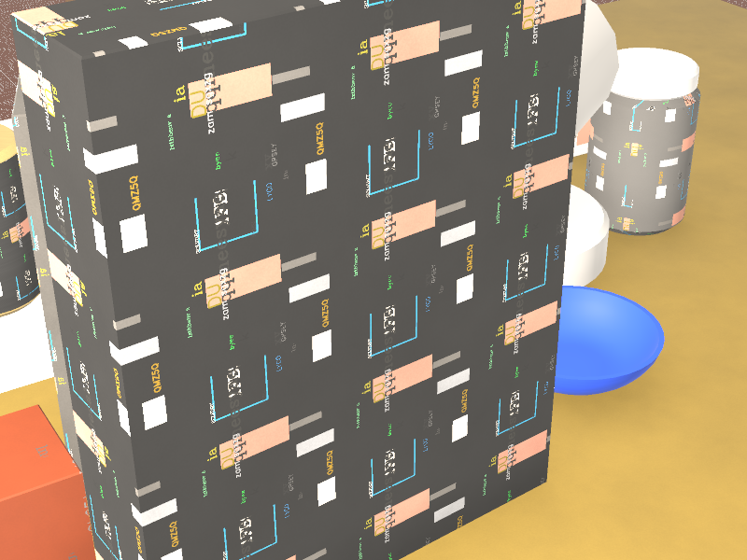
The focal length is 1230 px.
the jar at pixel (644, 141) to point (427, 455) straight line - 36 centimetres
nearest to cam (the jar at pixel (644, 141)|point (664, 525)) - point (664, 525)
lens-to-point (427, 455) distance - 58 centimetres
